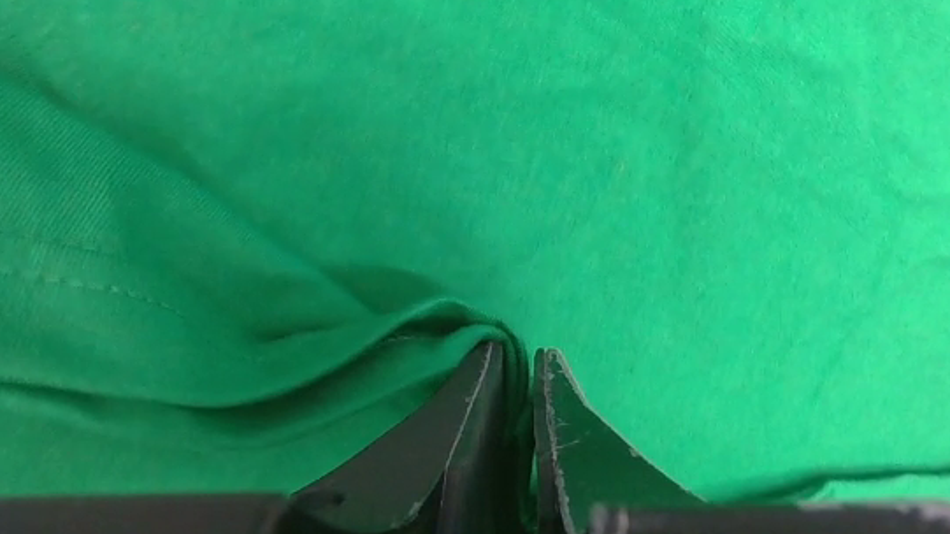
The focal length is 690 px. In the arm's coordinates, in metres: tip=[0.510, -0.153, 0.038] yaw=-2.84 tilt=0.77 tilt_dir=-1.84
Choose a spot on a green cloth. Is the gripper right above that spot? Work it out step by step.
Green cloth: pixel (710, 108)
Where the gripper would land: (484, 333)
Offset right in the image: about 0.069 m
Offset up in the image: about 0.053 m
Image right, in the arm's axes = (cos(yaw), sin(yaw)) = (cos(-2.84), sin(-2.84)) = (-0.955, -0.297)
Image up, in the arm's axes = (-sin(yaw), cos(yaw)) = (0.297, -0.955)
Move = offset right * image right + offset up * image up = 0.069 * (-0.955, -0.297) + 0.053 * (0.297, -0.955) = (-0.050, -0.071) m
Goal = tip + move = (0.510, -0.153) + (-0.050, -0.071) = (0.460, -0.224) m
Length of the move = sqrt((-0.050)^2 + (-0.071)^2) = 0.087 m
Lined up (within 0.02 m)? 0.087 >= 0.02, so no
